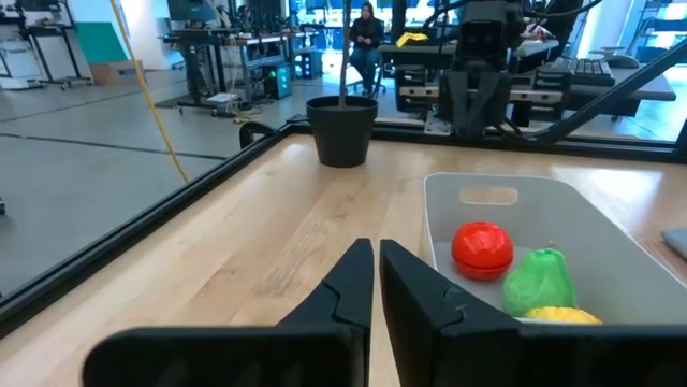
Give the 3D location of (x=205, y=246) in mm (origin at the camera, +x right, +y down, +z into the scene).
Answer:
(-153, 54, 376)

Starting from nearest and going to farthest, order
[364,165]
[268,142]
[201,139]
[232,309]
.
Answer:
[232,309] < [364,165] < [268,142] < [201,139]

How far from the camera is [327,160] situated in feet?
1.885

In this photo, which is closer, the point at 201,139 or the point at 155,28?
the point at 201,139

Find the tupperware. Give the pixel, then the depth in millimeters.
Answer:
(601,232), 271 millimeters

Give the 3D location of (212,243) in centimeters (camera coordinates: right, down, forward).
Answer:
(-14.8, 5.1, 38.2)

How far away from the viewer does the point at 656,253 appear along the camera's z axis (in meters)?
0.357

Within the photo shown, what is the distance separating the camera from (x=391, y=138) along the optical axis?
696 millimetres

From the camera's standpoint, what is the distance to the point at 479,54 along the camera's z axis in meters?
0.381

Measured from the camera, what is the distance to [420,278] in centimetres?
7.7

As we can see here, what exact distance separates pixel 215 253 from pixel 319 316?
1.098 ft

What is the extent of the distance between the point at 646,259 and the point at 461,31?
27.0 cm

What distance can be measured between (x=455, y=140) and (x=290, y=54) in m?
4.423

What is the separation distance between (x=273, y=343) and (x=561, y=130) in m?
0.723

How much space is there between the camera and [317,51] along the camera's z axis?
4.728 metres

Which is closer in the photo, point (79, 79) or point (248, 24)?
point (248, 24)

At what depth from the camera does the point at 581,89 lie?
2.772 ft

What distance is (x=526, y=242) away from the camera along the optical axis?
1.179 feet
